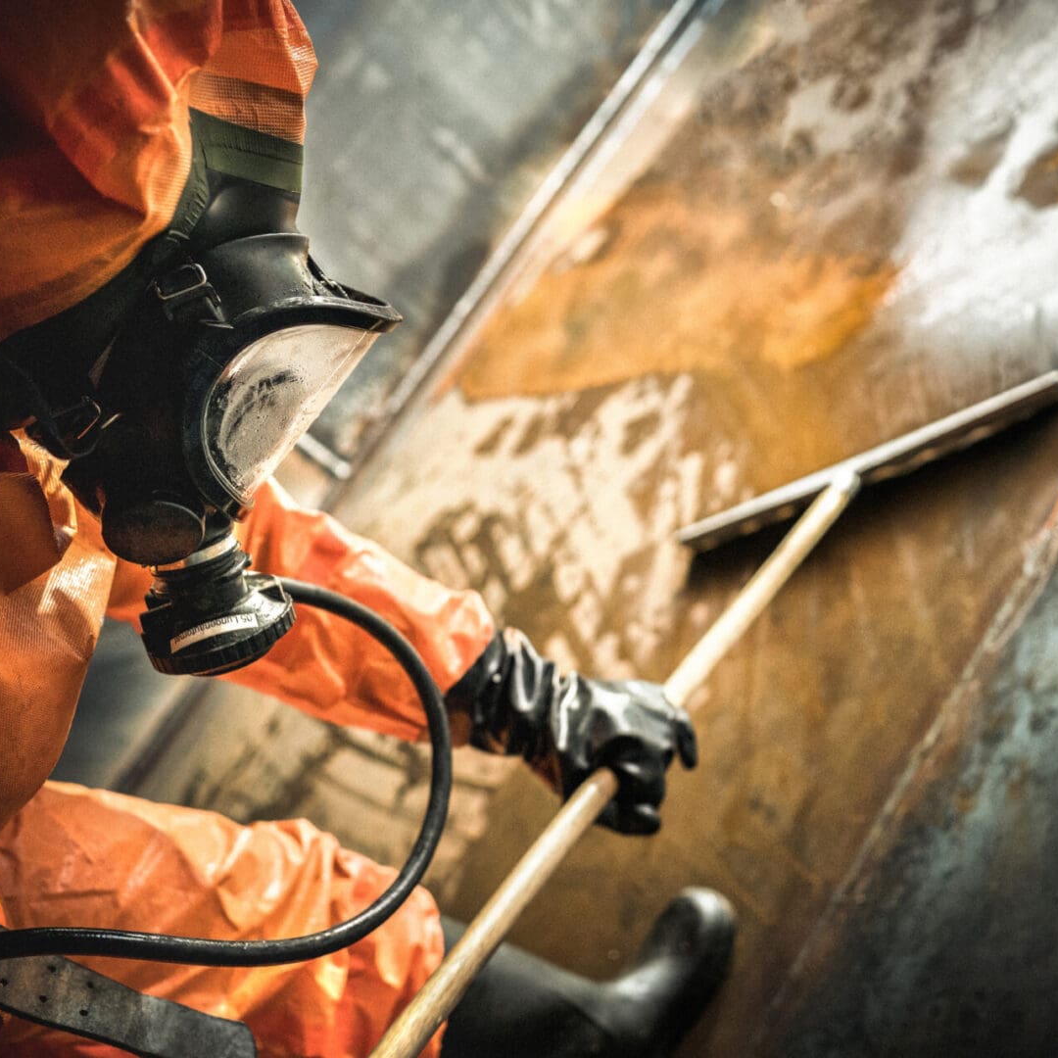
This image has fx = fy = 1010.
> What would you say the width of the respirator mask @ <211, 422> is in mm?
159 millimetres
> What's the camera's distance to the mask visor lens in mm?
620 millimetres
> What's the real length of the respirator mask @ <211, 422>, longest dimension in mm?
288 millimetres
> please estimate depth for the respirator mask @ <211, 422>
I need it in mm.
595 millimetres
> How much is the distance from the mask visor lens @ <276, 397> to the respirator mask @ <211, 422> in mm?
43 millimetres
